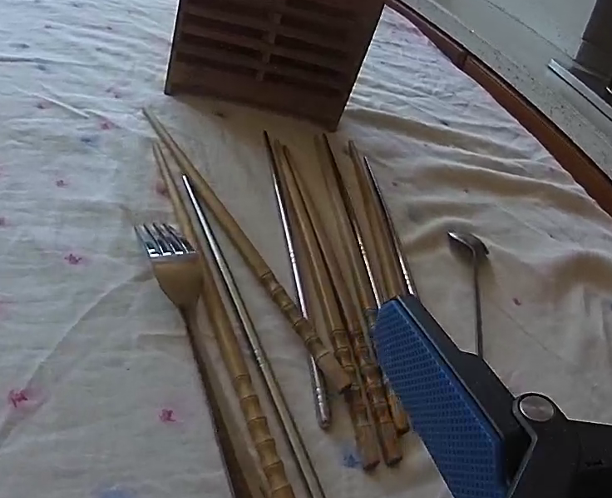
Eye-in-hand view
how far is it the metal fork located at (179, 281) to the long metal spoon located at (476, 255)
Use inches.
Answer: Approximately 8.3 in
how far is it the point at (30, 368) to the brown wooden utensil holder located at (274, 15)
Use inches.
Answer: Approximately 11.0 in
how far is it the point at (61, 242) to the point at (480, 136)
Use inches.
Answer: Approximately 16.5 in
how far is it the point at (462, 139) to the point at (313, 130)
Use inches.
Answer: Approximately 6.7 in
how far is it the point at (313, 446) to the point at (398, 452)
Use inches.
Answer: Approximately 1.6 in
